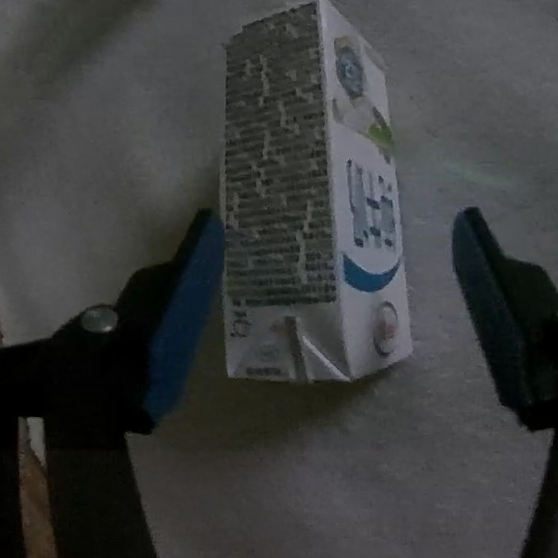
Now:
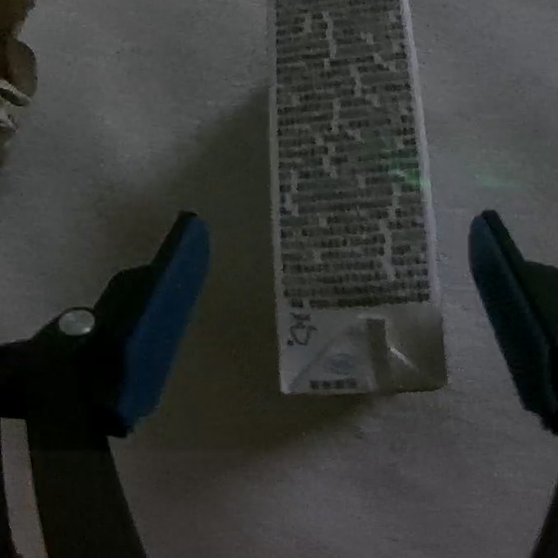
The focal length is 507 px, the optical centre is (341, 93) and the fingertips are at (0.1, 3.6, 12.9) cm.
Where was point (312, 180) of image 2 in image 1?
[248, 200]
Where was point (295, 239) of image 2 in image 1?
[236, 249]
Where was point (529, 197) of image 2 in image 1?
[491, 205]
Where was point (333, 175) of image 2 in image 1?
[263, 195]
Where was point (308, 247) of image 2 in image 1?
[245, 255]
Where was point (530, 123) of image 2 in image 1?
[493, 132]
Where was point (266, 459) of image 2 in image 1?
[262, 451]
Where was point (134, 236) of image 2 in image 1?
[164, 242]
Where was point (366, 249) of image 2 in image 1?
[286, 256]
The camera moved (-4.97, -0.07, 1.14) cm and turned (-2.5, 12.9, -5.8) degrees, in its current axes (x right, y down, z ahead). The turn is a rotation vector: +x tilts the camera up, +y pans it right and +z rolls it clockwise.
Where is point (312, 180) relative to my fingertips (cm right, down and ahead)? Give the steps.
Same point in image 1: (248, 200)
Lens distortion: small
With the camera's turn undone = (248, 200) rotated by (2.5, -12.9, 5.8) degrees = (114, 167)
Parallax in x = 114 - 312 = -198 px
Pixels from centre = 114 - 341 = -227 px
Depth = (focal length * move right - pixels from centre * move ahead) / parallax = (507 * (-4.97) - (-227) * 1.14) / (-198) = (-2519.79 - (-258.78)) / (-198) = -2261.01 / (-198) = 11.4 cm
Right of the camera = (x - centre x) * depth / focal length = (312 - 341) * 11.4 / 507 = -0.7 cm
Down from the camera = (y - centre y) * depth / focal length = (180 - 93) * 11.4 / 507 = 2.0 cm
From the fingertips = (right, down, depth) - fingertips = (-0.7, 2.0, 11.4) - (0.1, 3.6, 12.9) = (-0.8, -1.6, -1.5) cm
Between the fingers? no
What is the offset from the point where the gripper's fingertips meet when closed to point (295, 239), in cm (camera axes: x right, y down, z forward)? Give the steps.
Same point in image 1: (236, 249)
Lens distortion: small
With the camera's turn undone = (236, 249) rotated by (2.5, -12.9, 5.8) degrees = (95, 218)
Parallax in x = 95 - 295 = -200 px
Pixels from centre = 95 - 341 = -246 px
Depth = (focal length * move right - pixels from centre * move ahead) / parallax = (507 * (-4.97) - (-246) * 1.14) / (-200) = (-2519.79 - (-280.44)) / (-200) = -2239.35 / (-200) = 11.2 cm
Right of the camera ≈ -1.1 cm
Down from the camera ≈ 3.4 cm
From the fingertips = (right, down, depth) - fingertips = (-1.1, 3.4, 11.2) - (0.1, 3.6, 12.9) = (-1.2, -0.2, -1.7) cm
Between the fingers? yes
